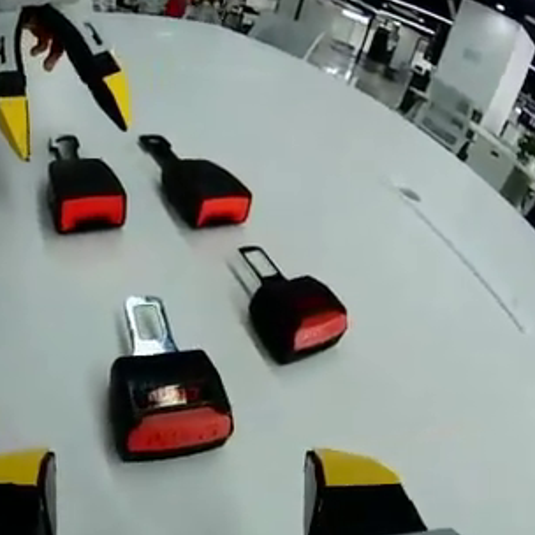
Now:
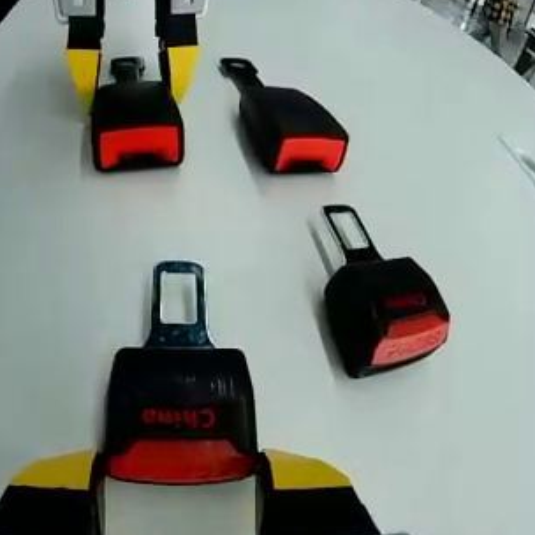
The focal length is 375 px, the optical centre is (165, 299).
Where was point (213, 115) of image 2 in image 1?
[141, 184]
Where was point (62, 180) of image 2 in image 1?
[24, 242]
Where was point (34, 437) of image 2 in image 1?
[51, 442]
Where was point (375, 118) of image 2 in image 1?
[269, 175]
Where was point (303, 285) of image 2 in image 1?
[232, 307]
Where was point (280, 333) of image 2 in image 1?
[222, 342]
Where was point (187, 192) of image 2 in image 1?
[131, 247]
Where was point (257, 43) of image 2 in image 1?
[167, 115]
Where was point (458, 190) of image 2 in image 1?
[344, 223]
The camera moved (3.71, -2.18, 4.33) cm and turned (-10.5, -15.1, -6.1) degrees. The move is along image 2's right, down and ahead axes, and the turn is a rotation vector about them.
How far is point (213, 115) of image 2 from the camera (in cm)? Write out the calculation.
Match in image 1: (141, 184)
Lens distortion: too large to triangulate
Depth by eye: about 24.2 cm
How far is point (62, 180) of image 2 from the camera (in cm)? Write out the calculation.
Match in image 1: (24, 242)
Lens distortion: too large to triangulate
Depth by eye: about 20.4 cm
